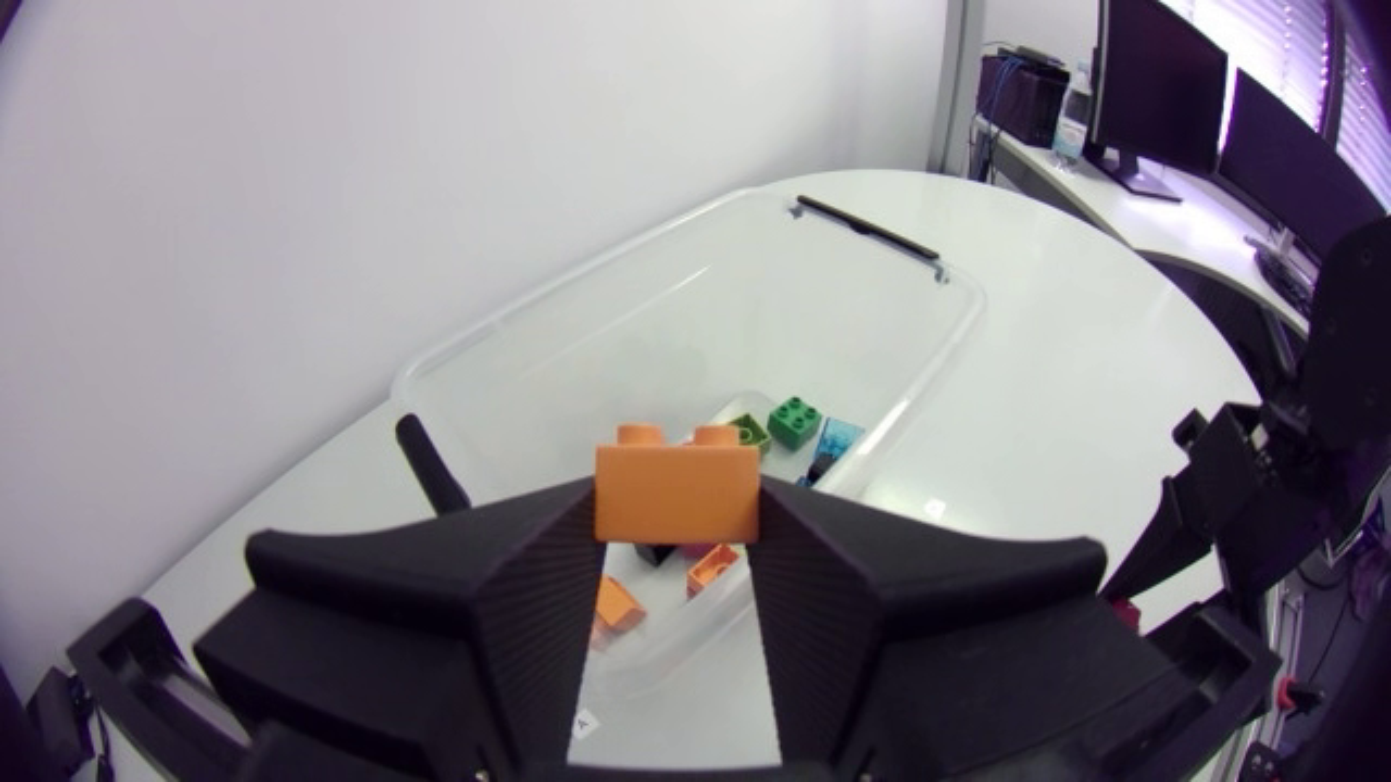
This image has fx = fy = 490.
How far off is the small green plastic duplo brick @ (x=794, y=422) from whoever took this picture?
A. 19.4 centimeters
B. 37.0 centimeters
B

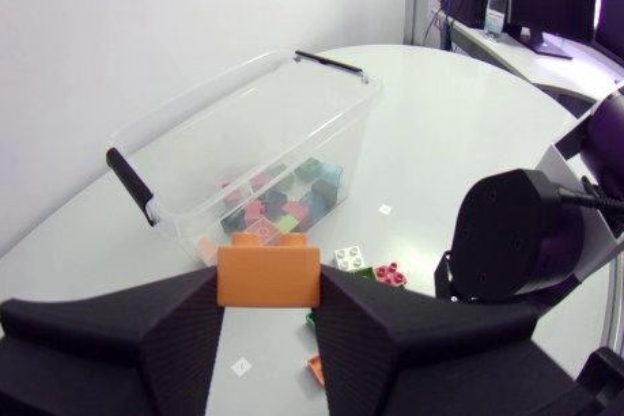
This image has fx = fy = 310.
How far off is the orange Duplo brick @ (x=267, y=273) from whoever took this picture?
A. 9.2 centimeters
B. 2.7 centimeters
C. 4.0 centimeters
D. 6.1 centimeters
A

